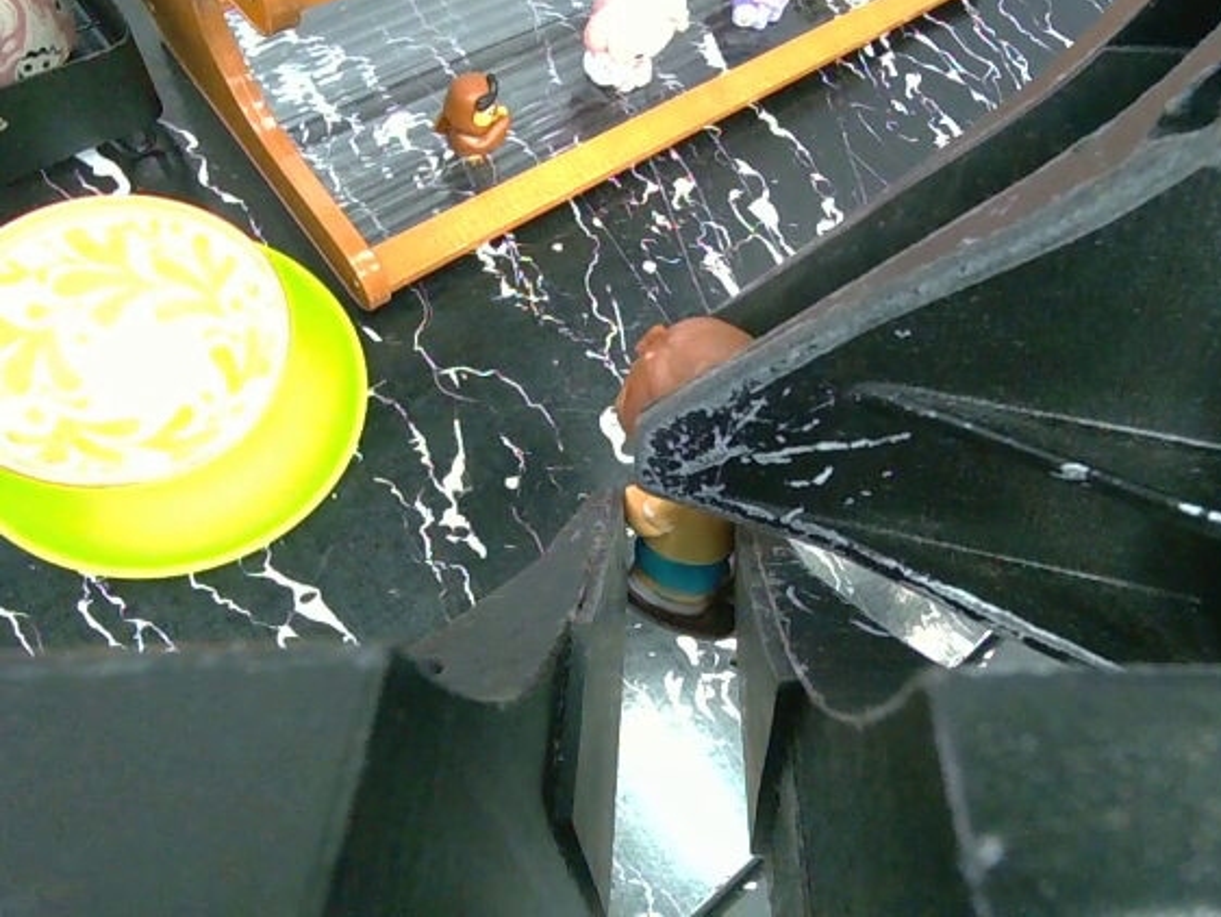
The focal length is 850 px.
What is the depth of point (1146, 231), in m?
0.080
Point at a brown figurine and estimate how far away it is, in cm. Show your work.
Location: (474, 124)
Edge pixels: (450, 89), (502, 142)
Span in the image = sqrt((502 - 450)^2 + (142 - 89)^2) = 74 px
Physical span ≈ 3.2 cm
Depth = focal length * physical span / span in the image = 850 * 3.2 / 74 = 36.8 cm
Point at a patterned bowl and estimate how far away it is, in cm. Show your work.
Location: (142, 309)
Edge pixels: (145, 196), (145, 481)
Span in the image = 481 - 196 = 285 px
Physical span ≈ 10.9 cm
Depth = focal length * physical span / span in the image = 850 * 10.9 / 285 = 32.5 cm
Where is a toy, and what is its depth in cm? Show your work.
Location: (639, 9)
Edge pixels: (595, 4), (662, 49)
Span in the image = sqrt((662 - 595)^2 + (49 - 4)^2) = 81 px
Physical span ≈ 3.9 cm
Depth = focal length * physical span / span in the image = 850 * 3.9 / 81 = 40.9 cm
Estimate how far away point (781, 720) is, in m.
0.078
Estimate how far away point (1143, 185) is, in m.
0.073
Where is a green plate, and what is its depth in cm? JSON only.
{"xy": [190, 524], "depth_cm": 33.5}
